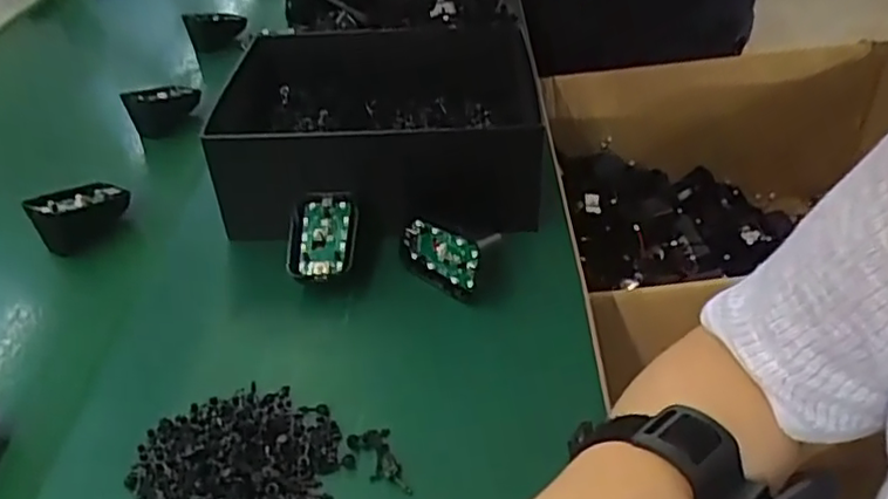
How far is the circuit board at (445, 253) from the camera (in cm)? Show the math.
Edge pixels: (401, 239), (476, 275)
Physical size: about 5.6 cm
Size in the image = sqrt((476 - 401)^2 + (275 - 239)^2) = 83 px
Focal length: about 720 px
Depth = focal length * physical size / size in the image = 720 * 5.6 / 83 = 48.6 cm
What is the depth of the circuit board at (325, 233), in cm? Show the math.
Edge pixels: (328, 196), (322, 279)
Physical size: about 5.8 cm
Size in the image = sqrt((328 - 322)^2 + (279 - 196)^2) = 83 px
Depth = focal length * physical size / size in the image = 720 * 5.8 / 83 = 50.3 cm
